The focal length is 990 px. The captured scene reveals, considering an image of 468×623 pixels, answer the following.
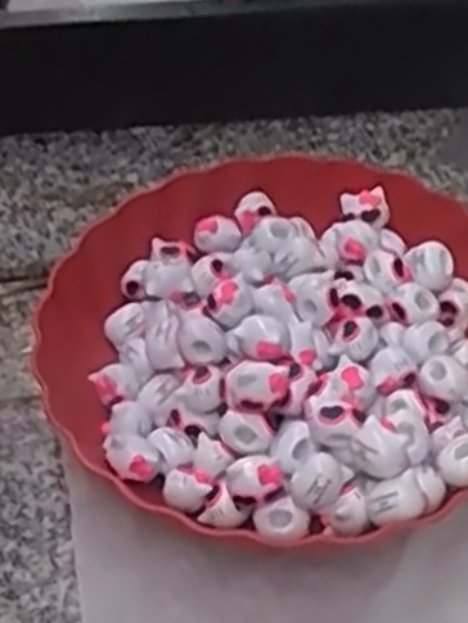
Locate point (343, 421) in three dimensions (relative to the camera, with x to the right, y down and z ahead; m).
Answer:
(0.049, 0.049, 0.436)

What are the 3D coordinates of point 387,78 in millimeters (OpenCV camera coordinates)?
(98, -148, 649)

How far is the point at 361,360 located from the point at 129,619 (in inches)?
6.77

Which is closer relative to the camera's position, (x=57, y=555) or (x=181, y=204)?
(x=57, y=555)

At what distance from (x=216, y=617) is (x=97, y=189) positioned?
0.991 ft

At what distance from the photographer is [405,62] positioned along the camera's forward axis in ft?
2.09

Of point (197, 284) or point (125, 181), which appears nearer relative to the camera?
point (197, 284)

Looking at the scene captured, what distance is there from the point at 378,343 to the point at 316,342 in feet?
0.10

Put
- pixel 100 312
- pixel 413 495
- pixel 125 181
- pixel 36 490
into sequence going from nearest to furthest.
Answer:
pixel 413 495
pixel 36 490
pixel 100 312
pixel 125 181

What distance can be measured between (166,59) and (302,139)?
0.337ft

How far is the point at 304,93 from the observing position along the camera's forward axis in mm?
657

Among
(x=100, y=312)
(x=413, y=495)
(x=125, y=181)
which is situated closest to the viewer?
(x=413, y=495)

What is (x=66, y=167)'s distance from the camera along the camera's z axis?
0.65m

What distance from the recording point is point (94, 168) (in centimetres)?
64.5

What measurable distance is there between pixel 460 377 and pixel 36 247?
0.27 m

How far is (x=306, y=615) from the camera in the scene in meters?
0.43

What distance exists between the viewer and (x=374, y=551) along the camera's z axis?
45.3 centimetres

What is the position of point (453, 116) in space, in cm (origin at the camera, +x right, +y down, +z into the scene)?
(14.4, -12.7, 66.4)

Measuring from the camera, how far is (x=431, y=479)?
44.1cm

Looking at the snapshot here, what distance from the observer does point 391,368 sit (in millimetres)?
478

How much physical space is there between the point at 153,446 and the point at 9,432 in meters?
0.09

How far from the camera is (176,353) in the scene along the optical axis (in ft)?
1.62

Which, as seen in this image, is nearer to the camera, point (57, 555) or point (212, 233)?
point (57, 555)
